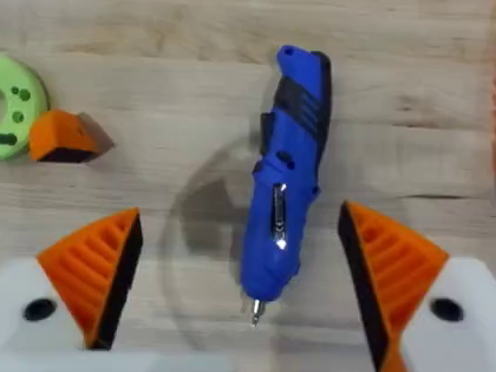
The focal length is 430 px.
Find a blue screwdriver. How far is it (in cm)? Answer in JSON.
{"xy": [298, 119], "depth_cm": 33.8}
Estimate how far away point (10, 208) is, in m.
0.382
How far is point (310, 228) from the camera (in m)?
0.382
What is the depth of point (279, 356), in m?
0.389
